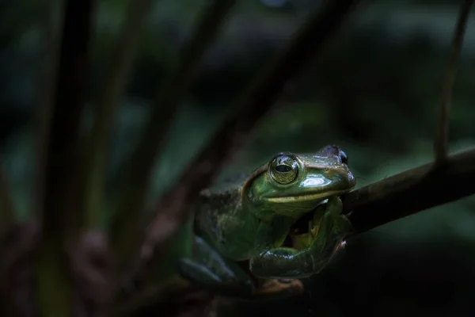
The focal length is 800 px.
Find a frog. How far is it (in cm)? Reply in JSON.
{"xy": [271, 226], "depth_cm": 24.5}
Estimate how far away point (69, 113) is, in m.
0.31
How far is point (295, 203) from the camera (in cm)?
23.0
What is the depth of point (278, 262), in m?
0.23
